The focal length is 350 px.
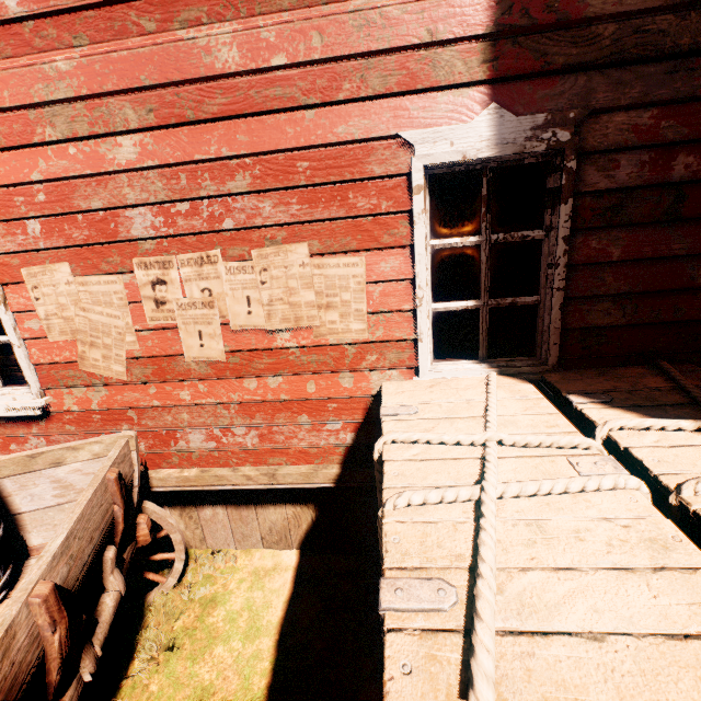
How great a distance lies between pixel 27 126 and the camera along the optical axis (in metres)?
2.27

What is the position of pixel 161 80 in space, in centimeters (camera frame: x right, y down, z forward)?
(-114, -163, 211)

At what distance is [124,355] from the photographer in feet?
8.90

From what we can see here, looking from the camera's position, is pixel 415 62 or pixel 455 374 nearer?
pixel 415 62

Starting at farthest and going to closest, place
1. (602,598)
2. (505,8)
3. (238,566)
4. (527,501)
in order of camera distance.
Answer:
(238,566) > (505,8) > (527,501) > (602,598)

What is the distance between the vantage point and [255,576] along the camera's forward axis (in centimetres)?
312

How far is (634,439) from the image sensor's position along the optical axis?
1628mm

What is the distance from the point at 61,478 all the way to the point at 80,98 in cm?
247

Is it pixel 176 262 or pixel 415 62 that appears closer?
pixel 415 62

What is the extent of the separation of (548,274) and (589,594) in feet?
6.15

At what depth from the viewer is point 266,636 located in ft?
8.65

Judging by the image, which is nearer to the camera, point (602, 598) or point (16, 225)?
point (602, 598)

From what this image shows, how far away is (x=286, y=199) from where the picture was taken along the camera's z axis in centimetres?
228

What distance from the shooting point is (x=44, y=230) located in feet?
8.12

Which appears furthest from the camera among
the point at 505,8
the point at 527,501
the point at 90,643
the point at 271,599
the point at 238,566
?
the point at 238,566

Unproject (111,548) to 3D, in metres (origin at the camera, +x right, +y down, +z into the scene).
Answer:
(-1.41, 1.16, 2.06)

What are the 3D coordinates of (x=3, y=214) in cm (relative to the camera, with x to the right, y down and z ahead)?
(-242, -95, 245)

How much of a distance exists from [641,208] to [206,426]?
11.1 feet

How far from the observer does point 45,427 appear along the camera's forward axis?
301 centimetres

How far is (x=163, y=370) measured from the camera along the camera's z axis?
2744 millimetres

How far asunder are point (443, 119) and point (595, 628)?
7.80ft

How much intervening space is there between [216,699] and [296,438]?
173 centimetres

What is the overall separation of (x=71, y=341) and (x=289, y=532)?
247cm
